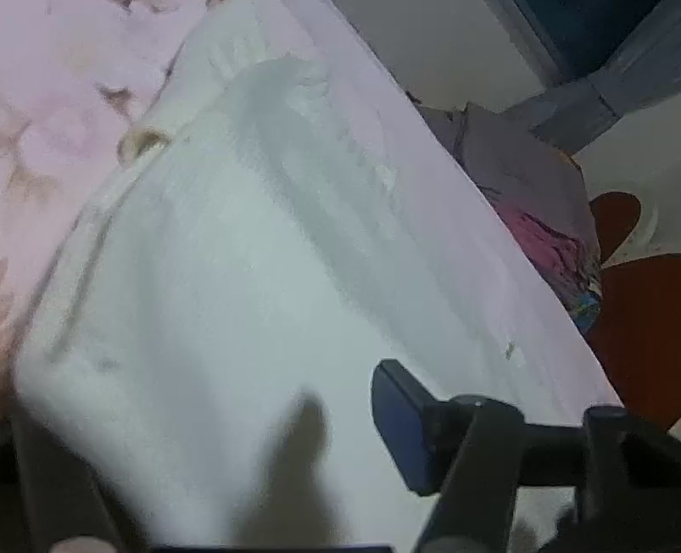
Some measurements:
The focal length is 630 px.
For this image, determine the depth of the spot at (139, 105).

0.19m

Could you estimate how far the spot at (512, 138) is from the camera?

1.76m

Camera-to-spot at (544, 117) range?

1.94m

